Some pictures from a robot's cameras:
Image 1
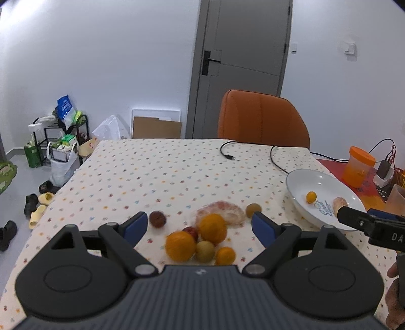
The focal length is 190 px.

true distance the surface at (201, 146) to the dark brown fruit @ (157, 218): 303 mm
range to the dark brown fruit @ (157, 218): 253 mm
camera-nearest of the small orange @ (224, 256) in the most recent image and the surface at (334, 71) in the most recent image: The small orange @ (224, 256) in the most recent image
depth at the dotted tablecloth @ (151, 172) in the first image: 382 mm
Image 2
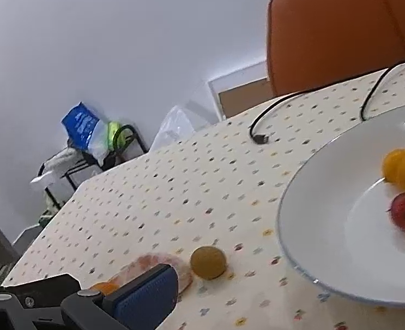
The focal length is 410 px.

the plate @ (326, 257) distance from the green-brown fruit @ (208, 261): 96 mm
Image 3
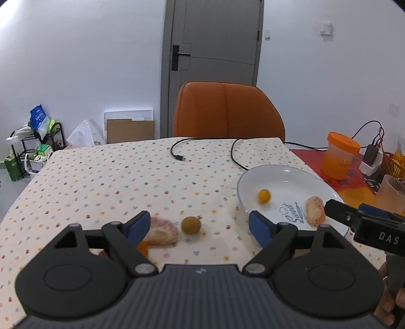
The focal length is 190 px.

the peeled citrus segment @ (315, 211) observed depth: 266 mm
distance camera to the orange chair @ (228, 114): 677 mm
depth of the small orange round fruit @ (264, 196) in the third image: 293 mm
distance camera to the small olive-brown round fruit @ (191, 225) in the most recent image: 239 mm
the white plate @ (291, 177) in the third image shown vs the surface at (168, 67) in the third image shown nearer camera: The white plate @ (291, 177) in the third image shown
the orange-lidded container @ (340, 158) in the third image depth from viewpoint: 377 mm
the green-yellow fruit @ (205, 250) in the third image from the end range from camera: 213 mm
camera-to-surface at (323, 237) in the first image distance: 75 mm
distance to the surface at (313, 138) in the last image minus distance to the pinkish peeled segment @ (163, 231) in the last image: 774 mm
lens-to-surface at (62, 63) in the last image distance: 1117 mm
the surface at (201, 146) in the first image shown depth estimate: 519 mm
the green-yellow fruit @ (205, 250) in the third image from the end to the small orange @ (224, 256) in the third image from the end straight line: 25 mm
